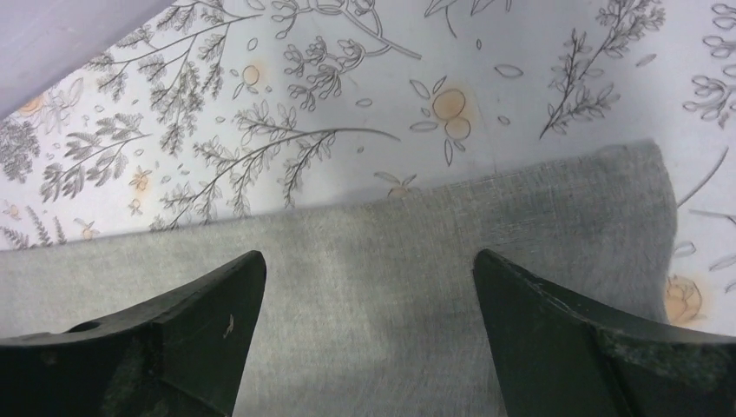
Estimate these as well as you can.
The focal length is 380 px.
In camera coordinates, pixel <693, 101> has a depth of 12.0 cm.
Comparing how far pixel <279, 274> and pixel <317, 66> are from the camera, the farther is pixel <279, 274>.
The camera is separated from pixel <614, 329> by 6.9 cm.
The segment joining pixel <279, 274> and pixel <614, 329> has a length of 15.2 cm.
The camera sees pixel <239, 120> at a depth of 18.1 cm.
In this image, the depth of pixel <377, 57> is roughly 15.2 cm.
